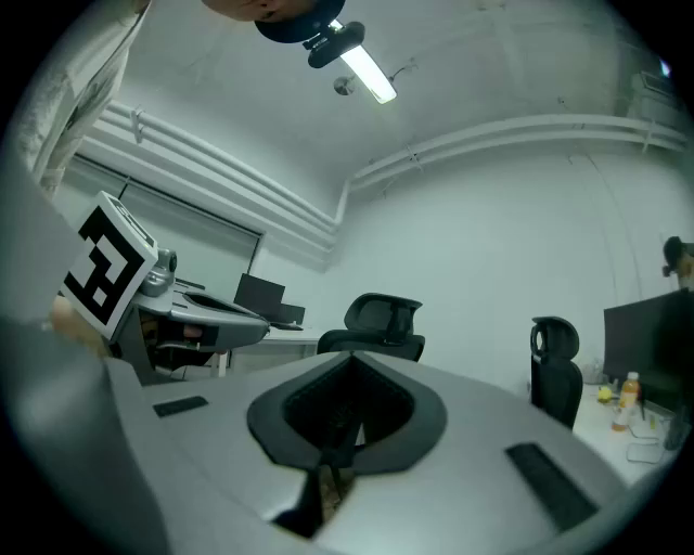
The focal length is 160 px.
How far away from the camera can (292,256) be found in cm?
198.3

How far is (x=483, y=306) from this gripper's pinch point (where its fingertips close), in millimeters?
1399

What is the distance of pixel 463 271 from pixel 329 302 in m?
1.596

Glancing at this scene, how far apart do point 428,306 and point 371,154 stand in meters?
2.032

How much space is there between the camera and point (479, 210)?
120.7 cm

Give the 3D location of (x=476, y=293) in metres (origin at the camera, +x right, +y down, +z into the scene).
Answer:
(1.005, 0.145, 1.090)

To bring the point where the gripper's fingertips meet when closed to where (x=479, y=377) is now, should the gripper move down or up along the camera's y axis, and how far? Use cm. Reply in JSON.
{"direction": "down", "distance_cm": 69.2}

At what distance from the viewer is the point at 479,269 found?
1115mm

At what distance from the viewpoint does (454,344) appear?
1091mm

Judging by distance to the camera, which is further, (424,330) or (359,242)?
(359,242)

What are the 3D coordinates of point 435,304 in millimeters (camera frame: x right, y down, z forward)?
(745, 251, 1297)

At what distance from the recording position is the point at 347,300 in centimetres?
196.1

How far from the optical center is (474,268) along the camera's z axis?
1148 millimetres

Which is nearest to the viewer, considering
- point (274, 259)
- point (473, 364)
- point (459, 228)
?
point (473, 364)

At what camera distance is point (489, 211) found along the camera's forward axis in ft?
3.738

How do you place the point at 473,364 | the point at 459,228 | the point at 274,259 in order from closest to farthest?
the point at 473,364 → the point at 459,228 → the point at 274,259

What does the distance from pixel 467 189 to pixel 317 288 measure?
2166 mm

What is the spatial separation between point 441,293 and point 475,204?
912mm

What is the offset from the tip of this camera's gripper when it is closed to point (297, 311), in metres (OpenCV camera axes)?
(-0.624, 0.406, 1.855)

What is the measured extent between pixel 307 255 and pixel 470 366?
6.868 ft

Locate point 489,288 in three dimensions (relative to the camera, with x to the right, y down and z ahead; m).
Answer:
(1.086, 0.109, 1.030)

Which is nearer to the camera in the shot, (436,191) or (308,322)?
(436,191)

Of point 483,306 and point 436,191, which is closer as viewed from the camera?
point 483,306

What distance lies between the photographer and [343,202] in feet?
7.125

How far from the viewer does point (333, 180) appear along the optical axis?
7.829ft

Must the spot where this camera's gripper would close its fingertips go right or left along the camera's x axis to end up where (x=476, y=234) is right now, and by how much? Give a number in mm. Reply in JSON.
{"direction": "right", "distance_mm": 1119}

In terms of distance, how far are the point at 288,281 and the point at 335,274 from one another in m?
0.626
